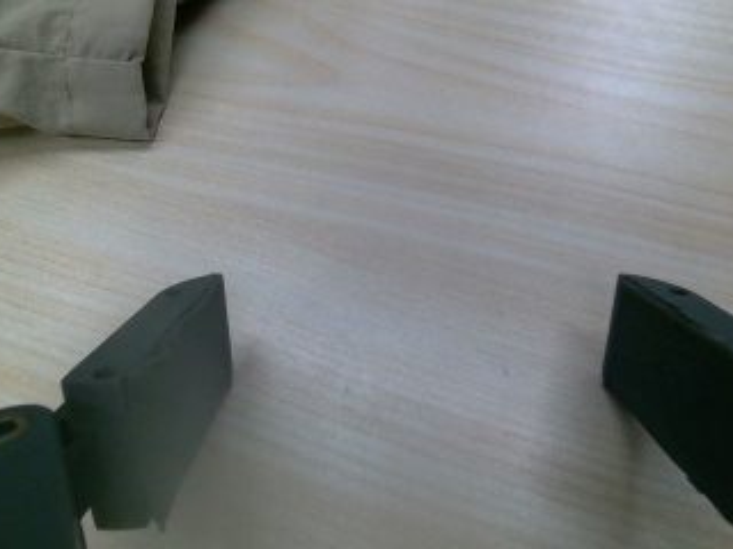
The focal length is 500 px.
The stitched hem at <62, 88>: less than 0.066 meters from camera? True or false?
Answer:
false
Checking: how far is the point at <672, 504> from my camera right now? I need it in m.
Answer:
around 0.105 meters
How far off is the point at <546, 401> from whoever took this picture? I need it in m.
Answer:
around 0.115 meters
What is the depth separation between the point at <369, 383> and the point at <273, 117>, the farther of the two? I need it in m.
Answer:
around 0.037 meters
